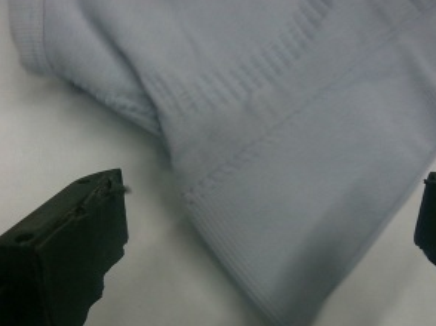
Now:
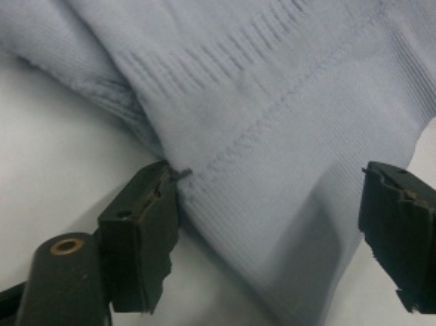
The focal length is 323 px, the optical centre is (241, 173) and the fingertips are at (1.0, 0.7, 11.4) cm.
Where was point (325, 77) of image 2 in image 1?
[334, 98]
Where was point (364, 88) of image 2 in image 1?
[373, 108]
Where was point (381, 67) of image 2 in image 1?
[393, 88]
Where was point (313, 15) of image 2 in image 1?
[324, 43]
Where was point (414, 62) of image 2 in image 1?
[427, 85]
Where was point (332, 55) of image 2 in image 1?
[342, 78]
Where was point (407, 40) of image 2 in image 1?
[419, 63]
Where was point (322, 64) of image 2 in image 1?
[331, 86]
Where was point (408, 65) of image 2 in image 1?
[421, 87]
